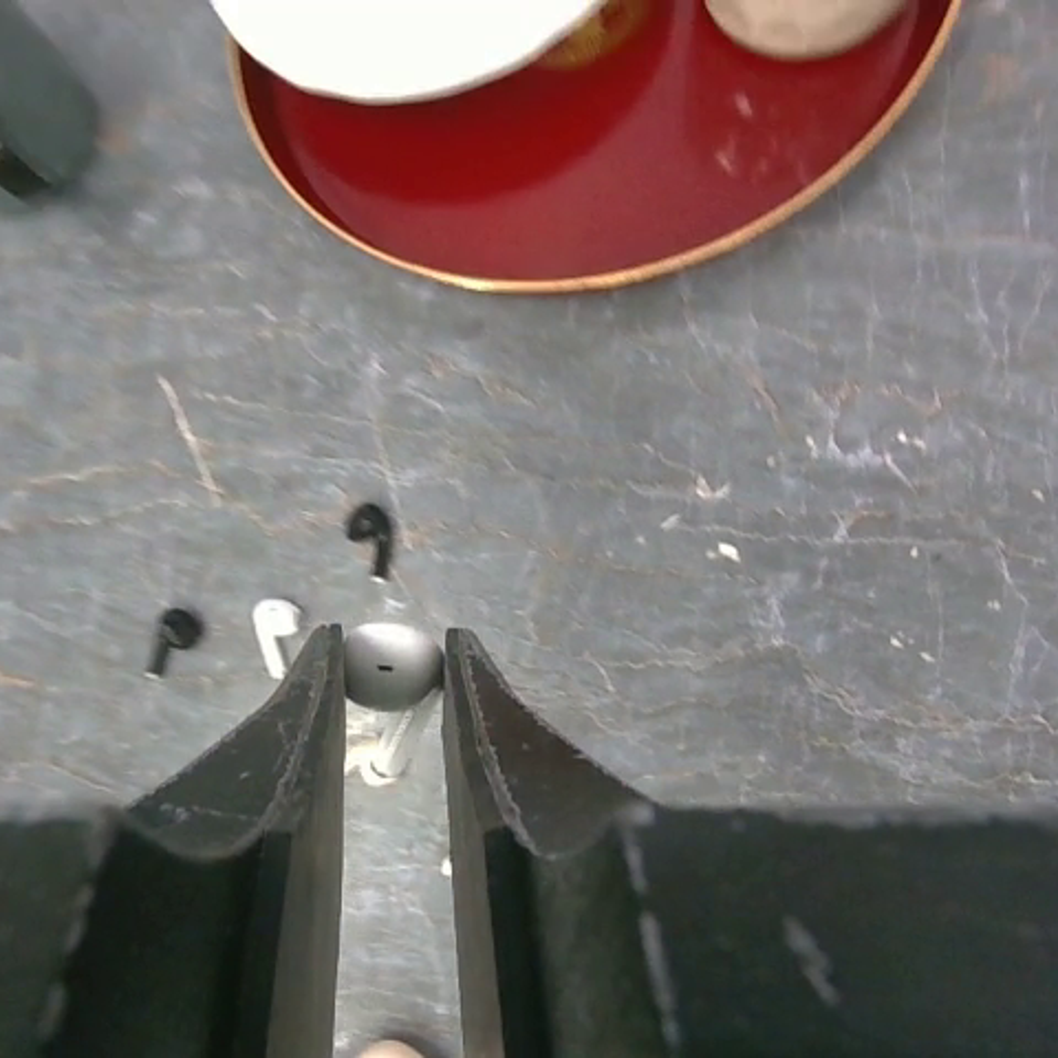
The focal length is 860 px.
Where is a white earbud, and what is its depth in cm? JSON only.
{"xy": [274, 616], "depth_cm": 34.7}
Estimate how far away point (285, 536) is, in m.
0.36
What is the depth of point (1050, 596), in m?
0.29
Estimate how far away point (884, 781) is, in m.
0.29
